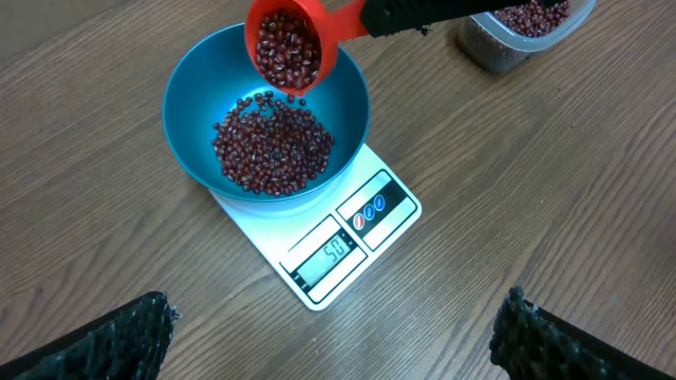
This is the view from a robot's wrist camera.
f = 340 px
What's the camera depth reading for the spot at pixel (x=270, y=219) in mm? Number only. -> 326
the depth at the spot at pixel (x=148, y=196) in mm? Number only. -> 348
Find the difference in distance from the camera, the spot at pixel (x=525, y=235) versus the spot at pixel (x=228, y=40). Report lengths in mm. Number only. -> 69
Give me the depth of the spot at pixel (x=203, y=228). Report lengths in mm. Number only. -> 342
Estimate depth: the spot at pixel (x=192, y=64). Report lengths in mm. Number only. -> 290
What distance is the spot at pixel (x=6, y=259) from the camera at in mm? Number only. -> 318
